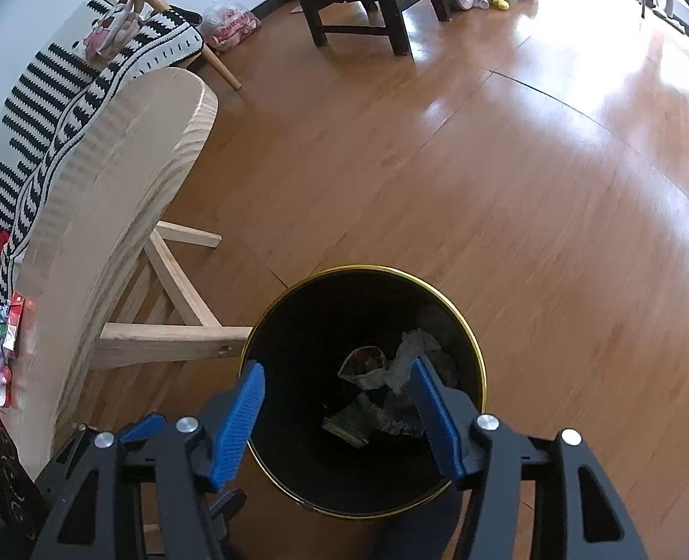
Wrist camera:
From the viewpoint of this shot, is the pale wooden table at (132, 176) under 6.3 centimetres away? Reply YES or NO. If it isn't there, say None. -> NO
